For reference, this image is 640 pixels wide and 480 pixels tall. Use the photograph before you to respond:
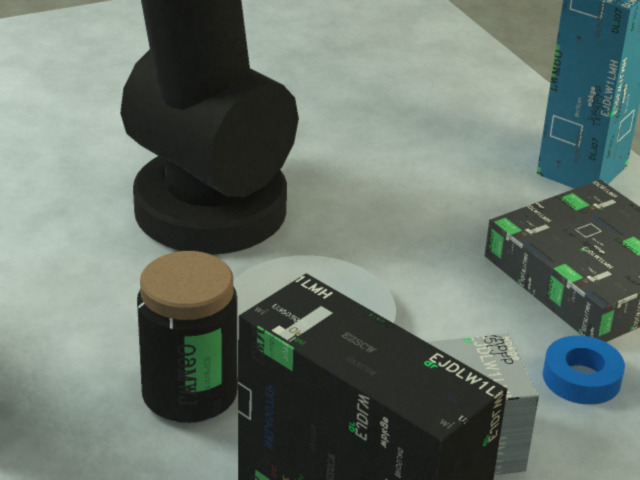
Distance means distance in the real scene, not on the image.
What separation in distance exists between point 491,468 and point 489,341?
220 millimetres

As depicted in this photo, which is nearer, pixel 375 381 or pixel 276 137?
pixel 375 381

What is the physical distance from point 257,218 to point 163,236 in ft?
0.28

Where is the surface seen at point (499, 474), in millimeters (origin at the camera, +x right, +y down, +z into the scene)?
(134, 175, 1020)

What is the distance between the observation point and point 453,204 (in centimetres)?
131.7

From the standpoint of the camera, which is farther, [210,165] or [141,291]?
[210,165]

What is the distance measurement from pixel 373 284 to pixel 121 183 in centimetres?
29.5

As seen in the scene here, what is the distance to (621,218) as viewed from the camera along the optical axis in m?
1.23

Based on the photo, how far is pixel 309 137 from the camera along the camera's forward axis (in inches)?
55.48

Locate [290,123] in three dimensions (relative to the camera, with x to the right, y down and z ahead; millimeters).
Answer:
(-26, -105, 1224)

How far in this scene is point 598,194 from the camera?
1.26 meters

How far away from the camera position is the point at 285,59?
1.55 meters

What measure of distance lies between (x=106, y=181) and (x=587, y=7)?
0.48 meters

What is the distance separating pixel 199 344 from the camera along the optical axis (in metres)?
1.00

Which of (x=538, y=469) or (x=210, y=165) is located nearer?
(x=538, y=469)

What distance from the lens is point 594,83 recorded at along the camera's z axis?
1278mm

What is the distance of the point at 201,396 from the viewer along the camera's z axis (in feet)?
3.39
